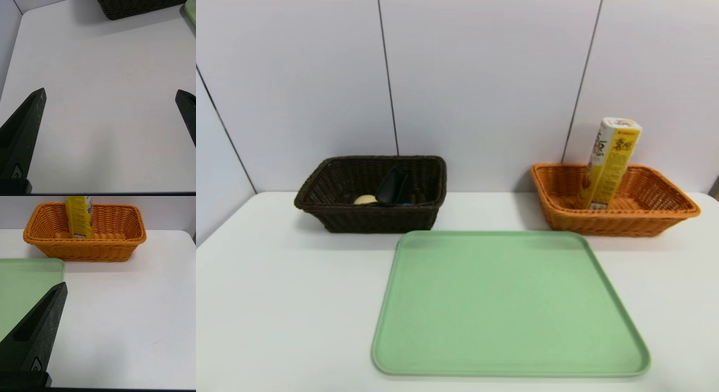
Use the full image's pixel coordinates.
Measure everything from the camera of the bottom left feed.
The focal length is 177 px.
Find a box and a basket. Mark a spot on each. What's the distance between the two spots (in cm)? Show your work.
Box: at (79, 217), depth ≈ 42.2 cm
Basket: at (90, 247), depth ≈ 42.6 cm
Difference across the image ≈ 7.5 cm
Depth difference = 42.6 - 42.2 = 0.4 cm
Distance = √(difference across the image² + depth difference²) = √(7.5² + 0.4²) = 7.5 cm
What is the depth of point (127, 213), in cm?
53.0
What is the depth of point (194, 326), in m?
0.38
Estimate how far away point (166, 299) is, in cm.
42.1
